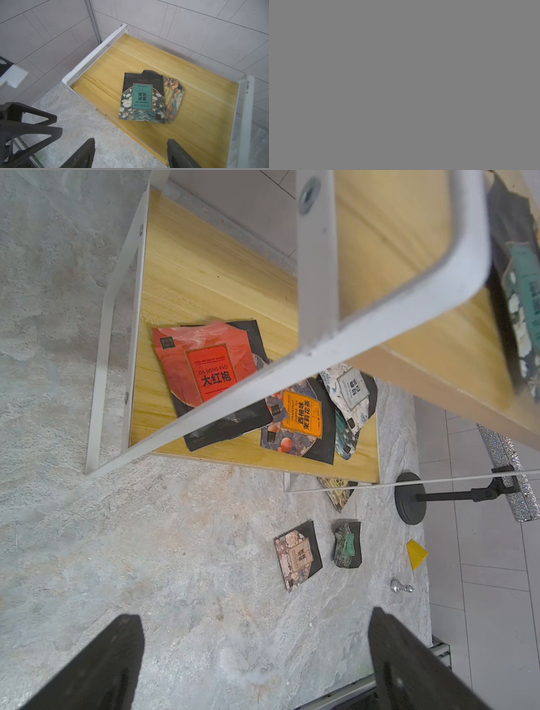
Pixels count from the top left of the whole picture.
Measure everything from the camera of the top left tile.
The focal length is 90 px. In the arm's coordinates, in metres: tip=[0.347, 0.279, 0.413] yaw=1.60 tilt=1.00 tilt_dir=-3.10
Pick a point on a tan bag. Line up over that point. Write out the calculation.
Tan bag: at (173, 99)
Spot straight below the gripper: (132, 147)
Error right in the image ≈ 0.079 m
Error up in the image ≈ 0.071 m
Image right, in the arm's axes = (cos(yaw), sin(yaw)) = (cos(1.60), sin(1.60)) = (-0.029, 1.000)
Image up, in the arm's axes = (-sin(yaw), cos(yaw)) = (-1.000, -0.029)
Move = error right * image right + error up * image up = 0.079 * (-0.029, 1.000) + 0.071 * (-1.000, -0.029) = (-0.073, 0.077) m
Goal = tip + move = (0.347, 0.279) + (-0.073, 0.077) = (0.274, 0.356) m
Length of the move = sqrt((-0.073)^2 + 0.077^2) = 0.106 m
Lined up already (within 0.02 m)? 0.106 >= 0.02, so no
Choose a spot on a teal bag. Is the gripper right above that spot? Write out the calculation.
Teal bag: at (142, 96)
Spot straight below the gripper: (132, 147)
Error right in the image ≈ 0.020 m
Error up in the image ≈ 0.072 m
Image right, in the arm's axes = (cos(yaw), sin(yaw)) = (cos(1.60), sin(1.60)) = (-0.029, 1.000)
Image up, in the arm's axes = (-sin(yaw), cos(yaw)) = (-1.000, -0.029)
Move = error right * image right + error up * image up = 0.020 * (-0.029, 1.000) + 0.072 * (-1.000, -0.029) = (-0.073, 0.018) m
Goal = tip + move = (0.347, 0.279) + (-0.073, 0.018) = (0.274, 0.297) m
Length of the move = sqrt((-0.073)^2 + 0.018^2) = 0.075 m
Lined up (within 0.02 m)? 0.075 >= 0.02, so no
